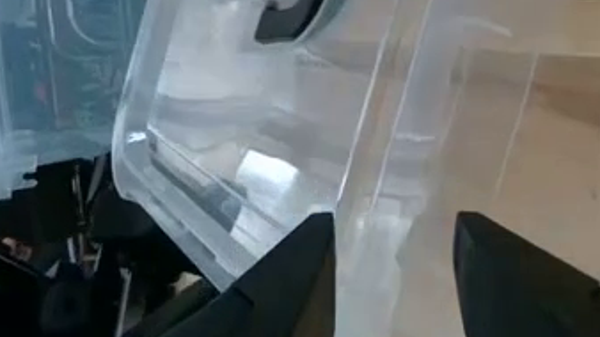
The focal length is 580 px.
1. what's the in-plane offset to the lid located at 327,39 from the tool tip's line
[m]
Left: 0.020 m / up: 0.003 m.
